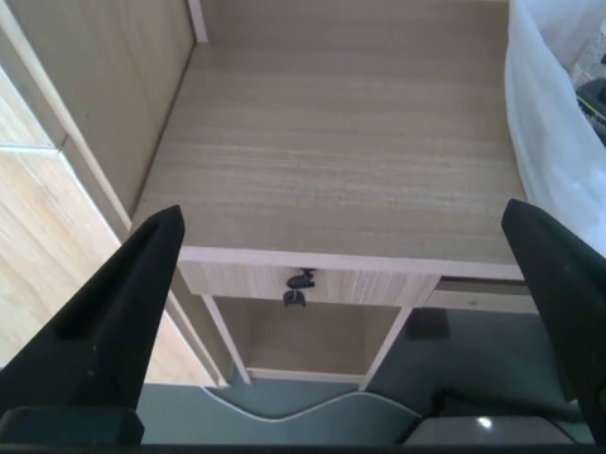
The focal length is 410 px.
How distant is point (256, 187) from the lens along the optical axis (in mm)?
441

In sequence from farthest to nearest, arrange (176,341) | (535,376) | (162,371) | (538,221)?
(535,376) → (162,371) → (176,341) → (538,221)

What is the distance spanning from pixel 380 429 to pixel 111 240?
2.662ft

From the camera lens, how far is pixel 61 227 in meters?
0.405

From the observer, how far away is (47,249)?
17.50 inches

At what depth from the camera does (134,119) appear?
1.368ft

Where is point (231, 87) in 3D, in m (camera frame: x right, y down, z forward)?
(-0.091, -0.176, 0.533)

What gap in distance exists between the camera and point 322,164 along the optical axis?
461mm

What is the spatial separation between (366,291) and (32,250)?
1.227ft

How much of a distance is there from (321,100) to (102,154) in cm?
27.1

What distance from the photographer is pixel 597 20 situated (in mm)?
505

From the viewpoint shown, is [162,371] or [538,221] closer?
[538,221]

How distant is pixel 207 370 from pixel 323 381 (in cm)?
32.7

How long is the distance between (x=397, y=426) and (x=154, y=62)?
915 mm

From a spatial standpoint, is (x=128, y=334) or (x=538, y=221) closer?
(x=128, y=334)

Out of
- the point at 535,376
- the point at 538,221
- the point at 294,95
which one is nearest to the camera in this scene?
the point at 538,221

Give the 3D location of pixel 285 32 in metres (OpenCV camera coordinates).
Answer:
(-0.025, -0.283, 0.611)

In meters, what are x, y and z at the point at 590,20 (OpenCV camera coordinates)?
(0.347, -0.250, 0.508)

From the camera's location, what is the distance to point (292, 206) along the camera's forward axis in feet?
1.404

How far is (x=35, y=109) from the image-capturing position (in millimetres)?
289

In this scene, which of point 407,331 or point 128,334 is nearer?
point 128,334

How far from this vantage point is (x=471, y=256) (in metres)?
0.399

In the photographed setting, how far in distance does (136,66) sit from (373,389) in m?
0.893
